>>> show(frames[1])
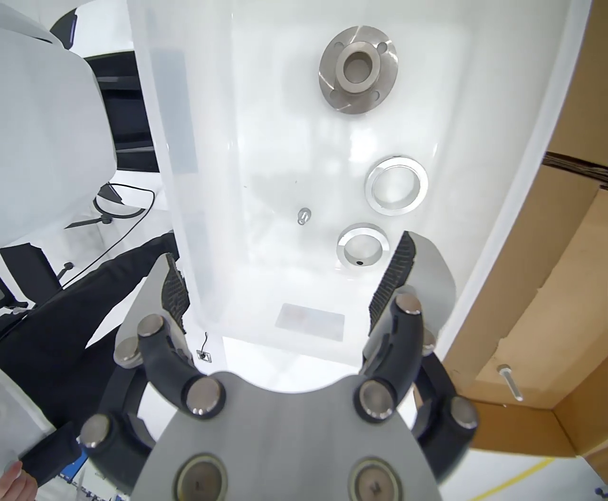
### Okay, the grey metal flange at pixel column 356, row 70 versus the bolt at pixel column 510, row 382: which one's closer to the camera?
The grey metal flange

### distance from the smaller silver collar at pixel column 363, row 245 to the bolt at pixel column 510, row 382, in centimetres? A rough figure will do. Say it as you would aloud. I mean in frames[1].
Twenty-six centimetres

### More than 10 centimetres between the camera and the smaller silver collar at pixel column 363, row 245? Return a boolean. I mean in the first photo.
True

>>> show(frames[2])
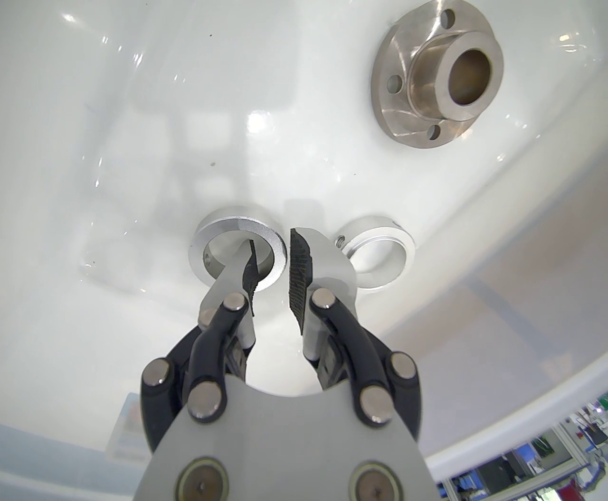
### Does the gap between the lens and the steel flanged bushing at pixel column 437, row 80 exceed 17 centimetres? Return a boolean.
False

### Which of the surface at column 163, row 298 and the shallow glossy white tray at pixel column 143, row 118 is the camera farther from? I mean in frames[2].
The surface at column 163, row 298

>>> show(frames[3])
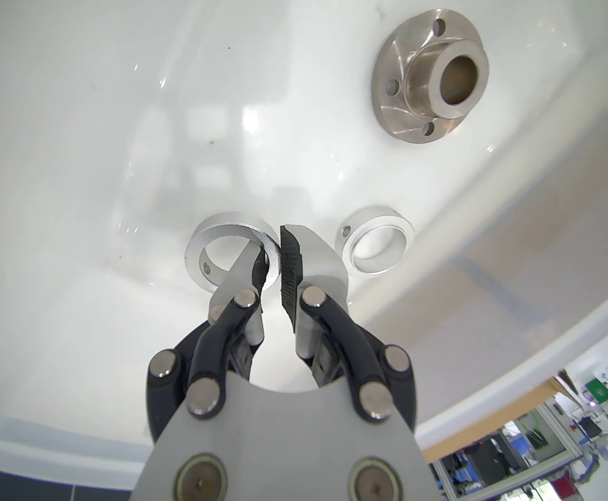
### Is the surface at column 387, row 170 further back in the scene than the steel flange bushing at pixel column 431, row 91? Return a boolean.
True

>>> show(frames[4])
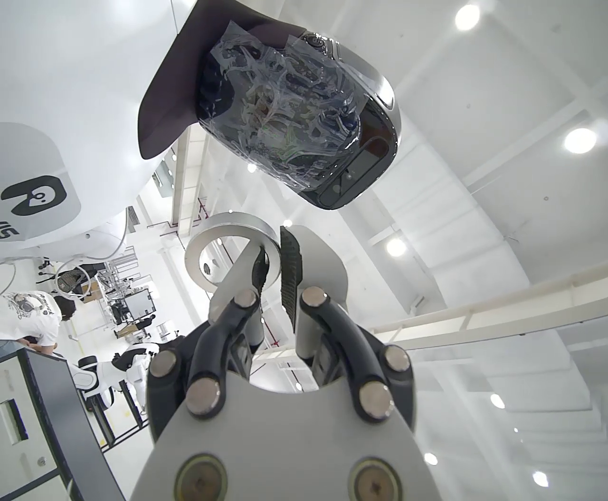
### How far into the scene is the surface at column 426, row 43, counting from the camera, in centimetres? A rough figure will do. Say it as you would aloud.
Two hundred twenty-seven centimetres

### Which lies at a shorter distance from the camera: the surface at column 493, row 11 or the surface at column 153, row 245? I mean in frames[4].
The surface at column 493, row 11

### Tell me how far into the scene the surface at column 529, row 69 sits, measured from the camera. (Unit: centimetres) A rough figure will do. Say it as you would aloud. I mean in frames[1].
Fourteen centimetres

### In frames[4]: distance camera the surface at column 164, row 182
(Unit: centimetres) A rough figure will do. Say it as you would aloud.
Six hundred fifty-eight centimetres

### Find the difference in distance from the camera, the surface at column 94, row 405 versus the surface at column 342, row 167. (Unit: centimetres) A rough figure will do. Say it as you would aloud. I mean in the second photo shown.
Ten centimetres

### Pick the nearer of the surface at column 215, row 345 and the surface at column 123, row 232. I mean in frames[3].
The surface at column 215, row 345

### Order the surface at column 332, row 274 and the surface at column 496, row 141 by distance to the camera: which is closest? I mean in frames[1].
The surface at column 496, row 141

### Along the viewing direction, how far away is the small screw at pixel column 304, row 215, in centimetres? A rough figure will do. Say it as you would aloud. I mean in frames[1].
Twenty-three centimetres

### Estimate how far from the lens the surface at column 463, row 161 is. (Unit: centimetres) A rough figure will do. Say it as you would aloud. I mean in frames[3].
Thirteen centimetres

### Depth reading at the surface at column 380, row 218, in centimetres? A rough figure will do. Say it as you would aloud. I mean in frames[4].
Three hundred fifty centimetres

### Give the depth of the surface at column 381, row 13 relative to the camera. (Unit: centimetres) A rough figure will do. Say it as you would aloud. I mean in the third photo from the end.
Eight centimetres

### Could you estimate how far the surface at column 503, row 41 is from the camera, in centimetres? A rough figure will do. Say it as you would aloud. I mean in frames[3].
Ten centimetres

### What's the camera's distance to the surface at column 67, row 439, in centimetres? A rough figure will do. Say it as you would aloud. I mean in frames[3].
Twenty-six centimetres

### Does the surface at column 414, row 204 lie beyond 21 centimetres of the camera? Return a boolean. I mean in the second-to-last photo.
False

